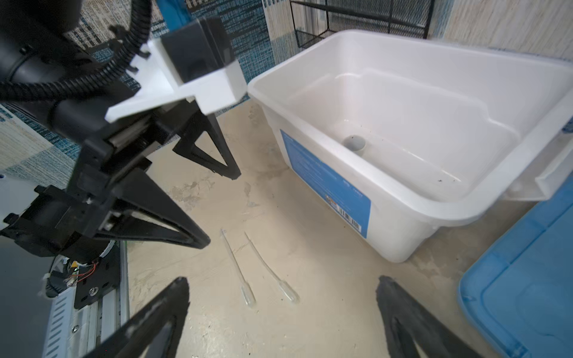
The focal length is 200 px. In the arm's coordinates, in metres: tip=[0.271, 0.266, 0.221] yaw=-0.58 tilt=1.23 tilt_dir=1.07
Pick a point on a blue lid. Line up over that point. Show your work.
Blue lid: at (516, 287)
Spot straight below the gripper: (318, 344)
Gap right in the image ≈ 0.235 m
Gap up in the image ≈ 0.041 m
Image right, in the arm's axes = (cos(yaw), sin(yaw)) = (cos(-0.58), sin(-0.58)) = (0.836, -0.548)
Image up, in the arm's axes = (-sin(yaw), cos(yaw)) = (0.548, 0.836)
Move = gap right × image right + gap up × image up = 0.235 × (0.836, -0.548) + 0.041 × (0.548, 0.836) = (0.219, -0.095) m
Target = tip + move = (0.271, 0.266) + (0.219, -0.095) = (0.490, 0.171) m
Distance to move = √(0.219² + (-0.095)²) = 0.239 m
Lined up before the move (within 0.02 m)? 0.239 ≥ 0.02, so no
